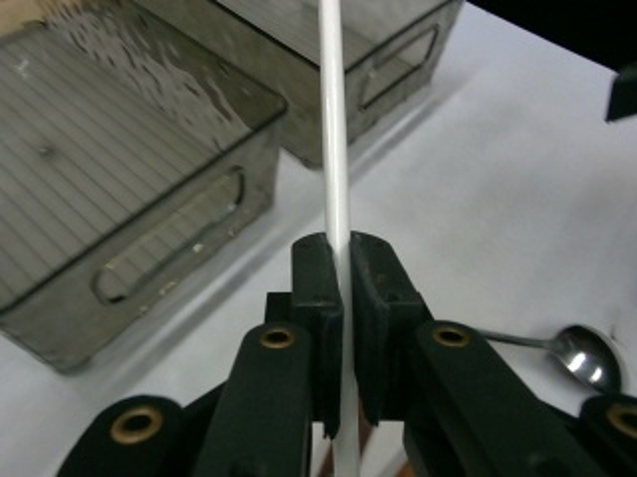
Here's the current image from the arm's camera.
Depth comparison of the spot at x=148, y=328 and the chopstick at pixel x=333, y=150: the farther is the spot at x=148, y=328.
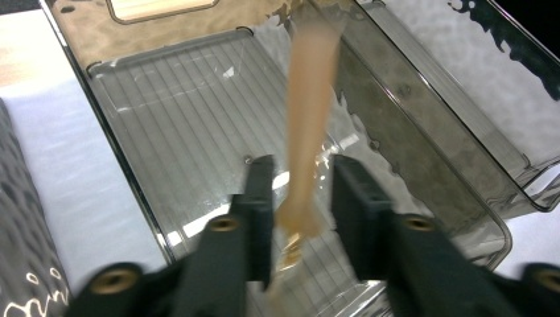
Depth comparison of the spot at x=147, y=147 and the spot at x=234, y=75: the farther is the spot at x=234, y=75.
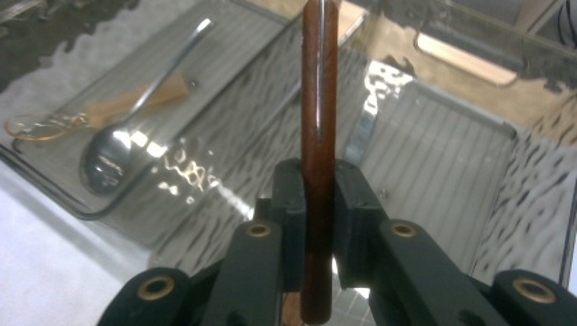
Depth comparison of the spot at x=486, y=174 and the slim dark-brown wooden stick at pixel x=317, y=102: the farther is the spot at x=486, y=174.
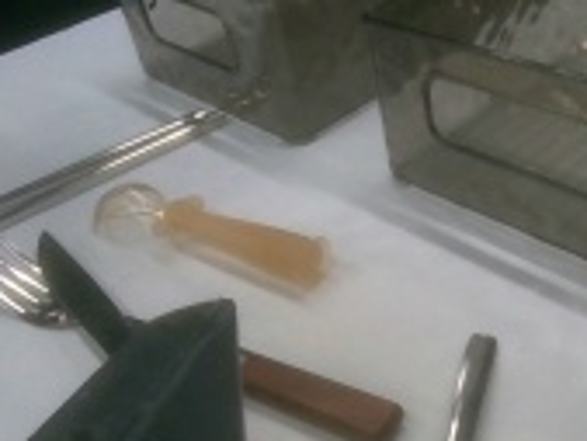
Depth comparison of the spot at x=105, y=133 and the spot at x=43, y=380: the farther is the spot at x=105, y=133.
